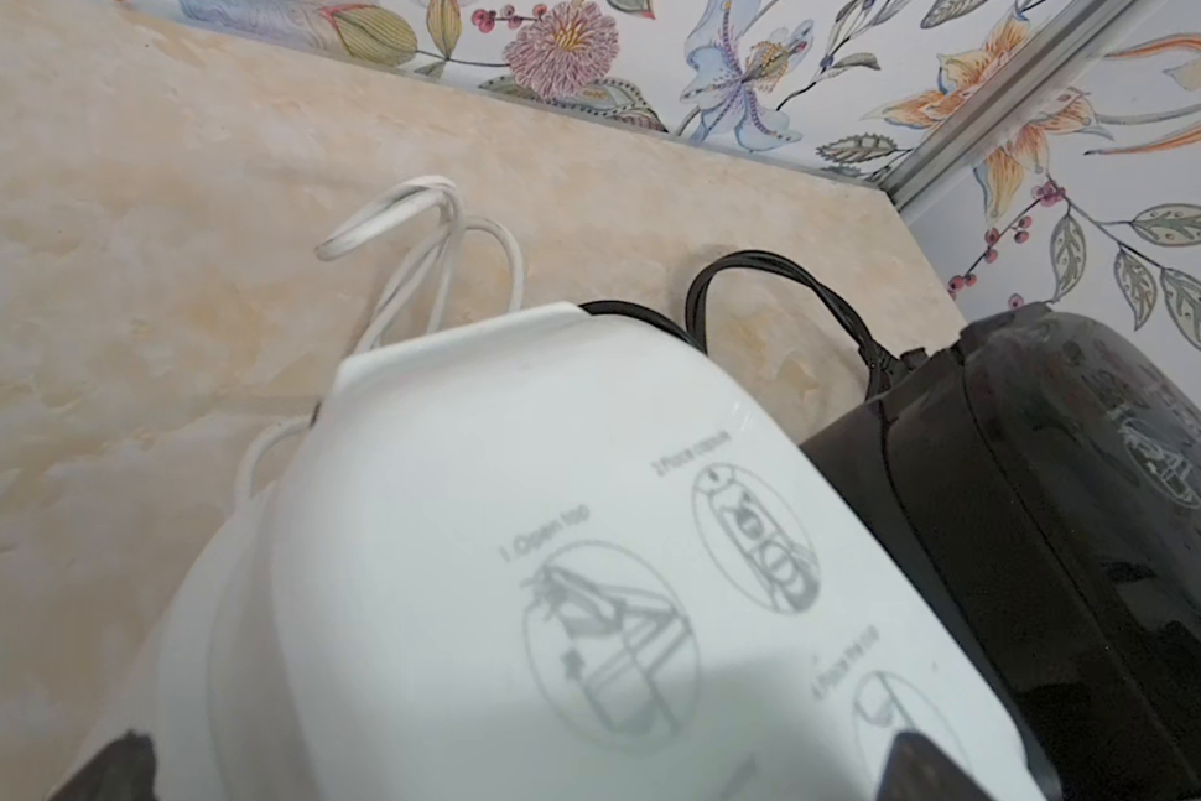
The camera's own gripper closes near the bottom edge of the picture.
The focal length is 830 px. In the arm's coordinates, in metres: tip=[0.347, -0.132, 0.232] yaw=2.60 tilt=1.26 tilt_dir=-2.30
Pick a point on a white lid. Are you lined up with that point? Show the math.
White lid: at (540, 571)
Going straight down, the gripper lands at: (522, 787)
Gap right in the picture ~ -0.005 m (measured parallel to the ground, though from here the point appears right of the landing spot)
Gap up in the picture ~ 0.017 m
Picture right, in the arm's axes = (cos(yaw), sin(yaw)) = (cos(2.60), sin(2.60)) = (-0.857, 0.516)
Picture up, in the arm's axes = (-sin(yaw), cos(yaw)) = (-0.516, -0.857)
Move = gap right * picture right + gap up * picture up = -0.005 * (-0.857, 0.516) + 0.017 * (-0.516, -0.857) = (-0.004, -0.017) m
Target = tip + move = (0.347, -0.132) + (-0.004, -0.017) = (0.343, -0.149) m
Distance to move = sqrt((-0.004)**2 + (-0.017)**2) = 0.017 m
Lined up (within 0.02 m)? 0.017 < 0.02, so yes
